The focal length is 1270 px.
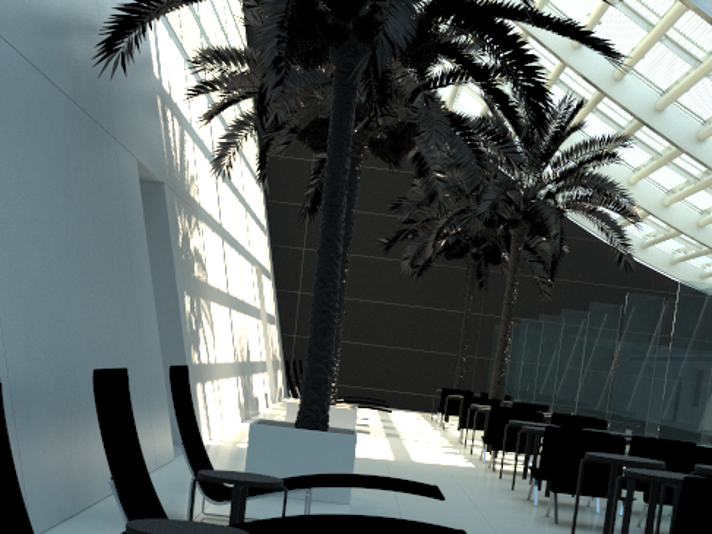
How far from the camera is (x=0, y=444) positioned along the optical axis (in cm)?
460

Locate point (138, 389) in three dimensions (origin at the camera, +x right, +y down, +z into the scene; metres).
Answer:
(-2.11, 1.19, 12.43)

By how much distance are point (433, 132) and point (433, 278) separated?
67.8 ft

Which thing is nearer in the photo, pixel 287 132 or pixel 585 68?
pixel 287 132

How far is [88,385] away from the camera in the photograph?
402 inches

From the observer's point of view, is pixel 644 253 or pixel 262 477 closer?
pixel 262 477

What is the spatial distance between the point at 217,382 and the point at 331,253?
7.39 m

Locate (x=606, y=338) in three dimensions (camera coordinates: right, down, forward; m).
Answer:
(3.95, 1.12, 20.23)

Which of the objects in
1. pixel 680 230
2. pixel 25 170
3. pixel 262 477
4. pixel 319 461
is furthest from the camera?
pixel 680 230

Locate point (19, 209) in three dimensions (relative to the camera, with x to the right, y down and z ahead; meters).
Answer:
(-2.26, -0.36, 8.87)

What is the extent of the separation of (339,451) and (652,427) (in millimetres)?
6683

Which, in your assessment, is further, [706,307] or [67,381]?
[706,307]

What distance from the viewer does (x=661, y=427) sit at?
14493mm

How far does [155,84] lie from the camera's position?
1677cm

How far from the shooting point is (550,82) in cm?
2766

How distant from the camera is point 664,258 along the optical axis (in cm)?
3657

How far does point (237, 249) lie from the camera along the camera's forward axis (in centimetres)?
2588

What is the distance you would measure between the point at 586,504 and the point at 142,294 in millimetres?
5488

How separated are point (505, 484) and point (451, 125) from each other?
16.8ft

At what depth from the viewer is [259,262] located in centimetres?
3176

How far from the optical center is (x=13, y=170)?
8878mm

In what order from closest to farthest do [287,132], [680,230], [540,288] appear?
[287,132]
[680,230]
[540,288]

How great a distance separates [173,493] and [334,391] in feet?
23.6
